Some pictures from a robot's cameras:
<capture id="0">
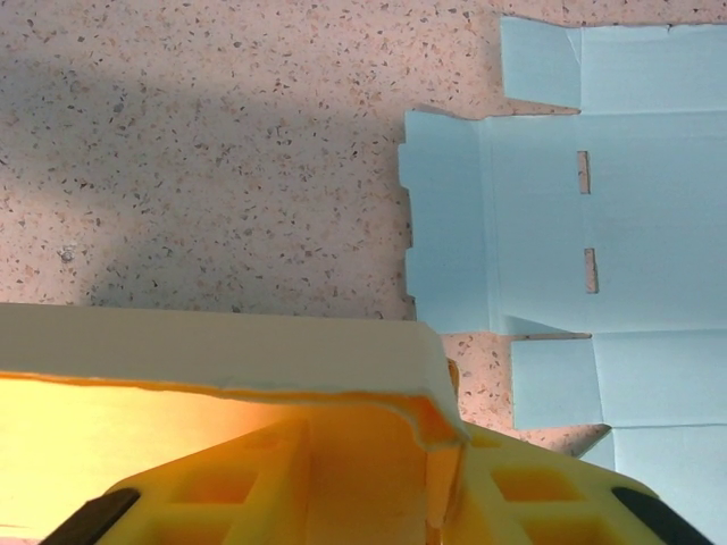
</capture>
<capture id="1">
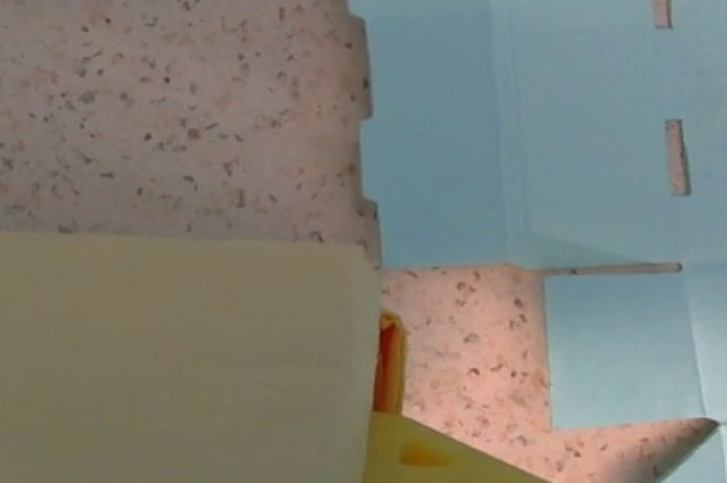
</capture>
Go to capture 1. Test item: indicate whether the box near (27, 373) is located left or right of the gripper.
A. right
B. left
B
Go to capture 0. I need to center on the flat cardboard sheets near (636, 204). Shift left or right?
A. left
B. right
B
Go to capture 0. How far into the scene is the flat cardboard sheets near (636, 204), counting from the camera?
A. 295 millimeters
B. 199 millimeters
B
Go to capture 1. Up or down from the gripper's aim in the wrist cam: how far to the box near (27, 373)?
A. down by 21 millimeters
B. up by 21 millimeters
B
